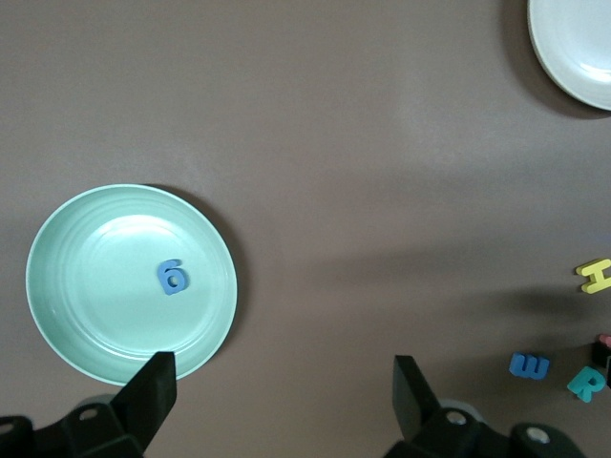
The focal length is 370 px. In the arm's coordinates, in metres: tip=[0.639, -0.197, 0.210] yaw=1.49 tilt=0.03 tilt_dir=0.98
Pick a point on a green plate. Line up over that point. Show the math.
Green plate: pixel (105, 305)
Spot straight below the gripper: (292, 272)
Error right in the image: about -0.190 m
Error up in the image: about -0.028 m
Image right, in the arm's axes = (cos(yaw), sin(yaw)) = (cos(1.49), sin(1.49)) = (0.081, 0.997)
Image up, in the arm's axes = (-sin(yaw), cos(yaw)) = (-0.997, 0.081)
Move = error right * image right + error up * image up = -0.190 * (0.081, 0.997) + (-0.028) * (-0.997, 0.081) = (0.013, -0.192) m
New position = tip + move = (0.639, -0.197) + (0.013, -0.192) = (0.652, -0.389) m
Distance to move = sqrt(0.013^2 + (-0.192)^2) = 0.192 m
Lined up before moving (within 0.02 m)? 0.192 >= 0.02, so no
